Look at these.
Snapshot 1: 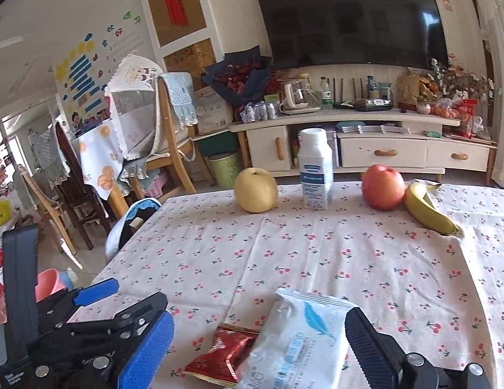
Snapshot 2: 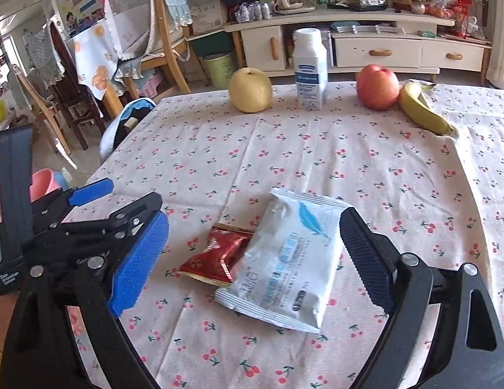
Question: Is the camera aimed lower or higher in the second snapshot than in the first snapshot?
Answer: lower

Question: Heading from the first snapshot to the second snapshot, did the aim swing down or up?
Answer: down

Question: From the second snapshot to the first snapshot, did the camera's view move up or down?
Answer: up

